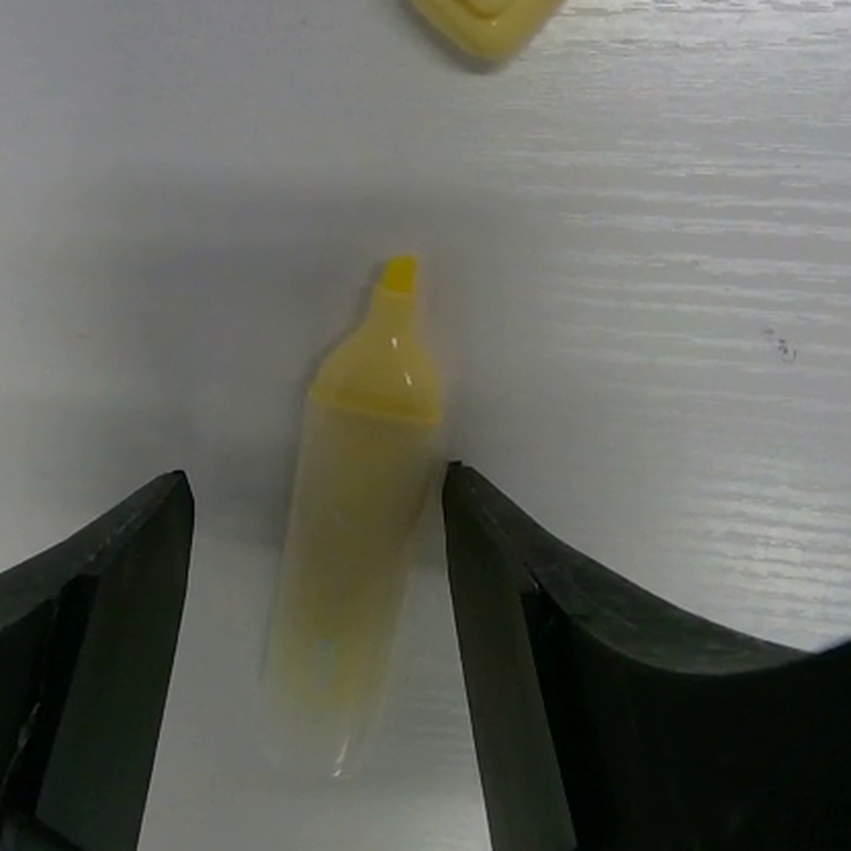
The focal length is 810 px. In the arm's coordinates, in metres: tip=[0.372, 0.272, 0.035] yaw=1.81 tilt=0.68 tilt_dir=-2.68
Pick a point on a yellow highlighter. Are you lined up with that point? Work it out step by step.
Yellow highlighter: at (371, 440)
Where the gripper would land if lowered vertically: (319, 484)
Gap right in the picture ≈ 0.010 m
Gap up in the picture ≈ 0.009 m
Picture right, in the arm's axes = (cos(yaw), sin(yaw)) = (cos(1.81), sin(1.81)) = (-0.237, 0.972)
Picture up, in the arm's axes = (-sin(yaw), cos(yaw)) = (-0.972, -0.237)
Move = gap right × picture right + gap up × picture up = 0.010 × (-0.237, 0.972) + 0.009 × (-0.972, -0.237) = (-0.011, 0.008) m
Goal = tip + move = (0.372, 0.272) + (-0.011, 0.008) = (0.361, 0.280) m
Distance to move = √((-0.011)² + 0.008²) = 0.014 m
Lined up (within 0.02 m)? 0.014 < 0.02, so yes
